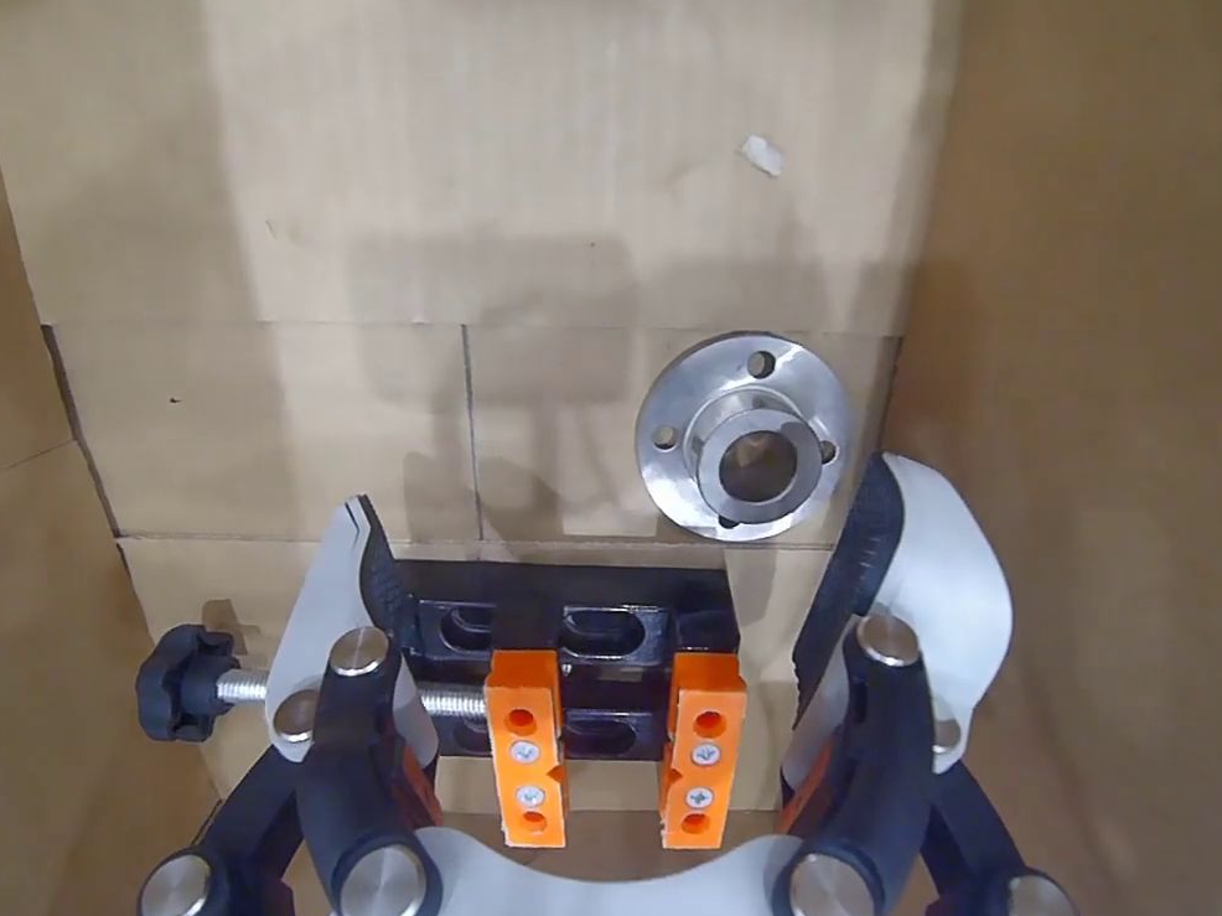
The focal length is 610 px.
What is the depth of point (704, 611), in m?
0.17
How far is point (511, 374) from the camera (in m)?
0.16
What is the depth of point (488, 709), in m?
0.14
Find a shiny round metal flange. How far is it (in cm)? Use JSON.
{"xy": [746, 423], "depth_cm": 14.2}
